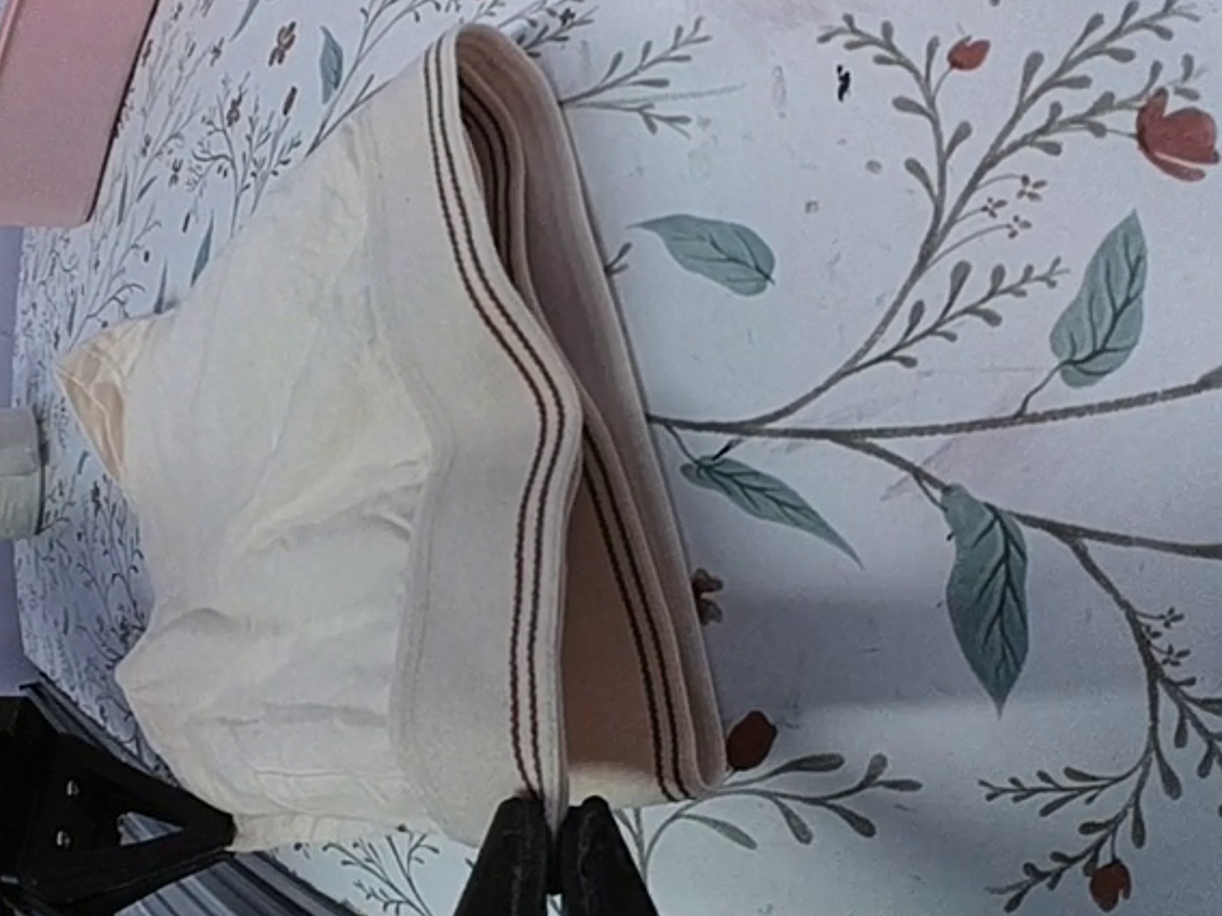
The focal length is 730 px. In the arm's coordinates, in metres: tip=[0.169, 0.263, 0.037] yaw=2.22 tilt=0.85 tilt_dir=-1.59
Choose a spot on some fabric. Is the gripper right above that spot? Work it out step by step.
Fabric: at (380, 455)
Going straight down, the gripper lands at: (645, 775)
Gap right in the image ≈ -0.062 m
Gap up in the image ≈ 0.054 m
Image right, in the arm's axes = (cos(yaw), sin(yaw)) = (cos(2.22), sin(2.22)) = (-0.605, 0.797)
Image up, in the arm's axes = (-sin(yaw), cos(yaw)) = (-0.797, -0.605)
Move = gap right · image right + gap up · image up = -0.062 · (-0.605, 0.797) + 0.054 · (-0.797, -0.605) = (-0.006, -0.082) m
New position = tip + move = (0.169, 0.263) + (-0.006, -0.082) = (0.163, 0.181) m
Length of the move = √((-0.006)² + (-0.082)²) = 0.082 m
Lined up (within 0.02 m)? 0.082 ≥ 0.02, so no
